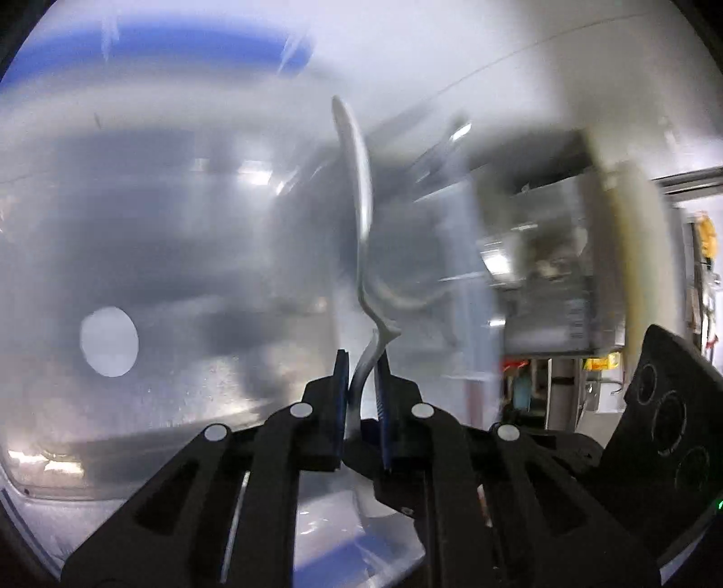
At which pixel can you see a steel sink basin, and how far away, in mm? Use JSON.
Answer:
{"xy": [135, 280], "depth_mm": 145}

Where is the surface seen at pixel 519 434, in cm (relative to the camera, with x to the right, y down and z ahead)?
(4.4, 3.8, 6.2)

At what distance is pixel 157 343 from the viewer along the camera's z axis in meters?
0.15

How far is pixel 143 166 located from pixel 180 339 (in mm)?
136

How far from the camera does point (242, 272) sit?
0.20 meters

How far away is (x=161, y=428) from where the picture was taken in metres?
0.14

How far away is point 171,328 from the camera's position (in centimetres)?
15.8

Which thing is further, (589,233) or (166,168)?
(589,233)

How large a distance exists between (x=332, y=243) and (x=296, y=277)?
0.161 ft

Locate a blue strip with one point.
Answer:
(158, 46)

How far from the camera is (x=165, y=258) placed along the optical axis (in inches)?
6.28

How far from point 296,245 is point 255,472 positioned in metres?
0.20

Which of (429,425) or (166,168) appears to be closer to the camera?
(429,425)

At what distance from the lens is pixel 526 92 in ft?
0.54

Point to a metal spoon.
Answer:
[357, 190]

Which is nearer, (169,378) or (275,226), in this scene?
(169,378)

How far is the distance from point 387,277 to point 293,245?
97 millimetres

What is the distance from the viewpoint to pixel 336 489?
0.21 meters

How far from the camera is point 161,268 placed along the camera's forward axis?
0.517 ft

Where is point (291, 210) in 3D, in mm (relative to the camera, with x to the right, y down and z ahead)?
(-59, -75, 226)
